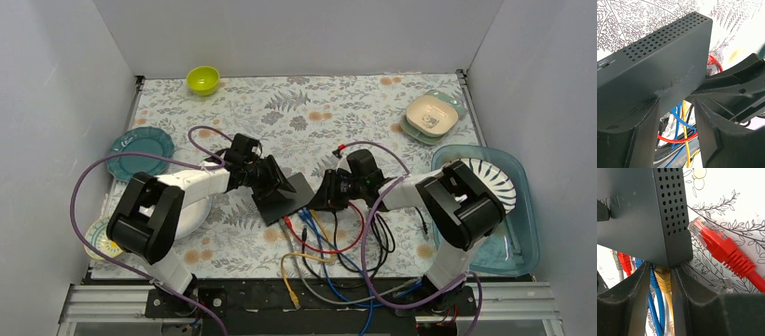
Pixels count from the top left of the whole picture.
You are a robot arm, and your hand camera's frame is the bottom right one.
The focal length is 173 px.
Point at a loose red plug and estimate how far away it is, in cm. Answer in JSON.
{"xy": [714, 242], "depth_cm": 9.7}
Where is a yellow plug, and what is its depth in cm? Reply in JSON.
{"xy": [662, 283], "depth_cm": 15.0}
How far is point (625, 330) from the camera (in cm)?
6.0
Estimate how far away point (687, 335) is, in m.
0.064
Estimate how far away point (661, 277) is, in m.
0.147
